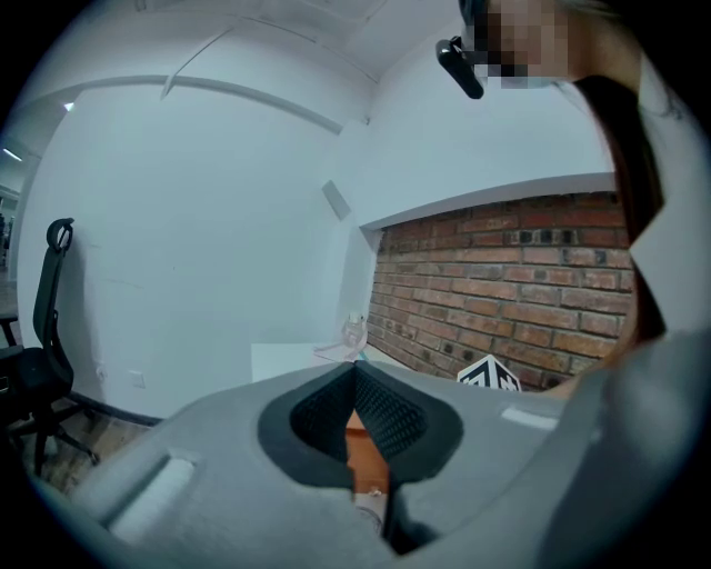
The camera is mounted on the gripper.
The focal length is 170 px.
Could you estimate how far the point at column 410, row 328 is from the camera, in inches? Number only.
28.5

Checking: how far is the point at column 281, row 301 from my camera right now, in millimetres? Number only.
867

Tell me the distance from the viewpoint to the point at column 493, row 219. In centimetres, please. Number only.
47.8

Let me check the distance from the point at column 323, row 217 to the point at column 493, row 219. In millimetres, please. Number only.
858

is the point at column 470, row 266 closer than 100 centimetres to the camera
yes

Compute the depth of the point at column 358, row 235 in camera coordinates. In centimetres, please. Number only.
94.0

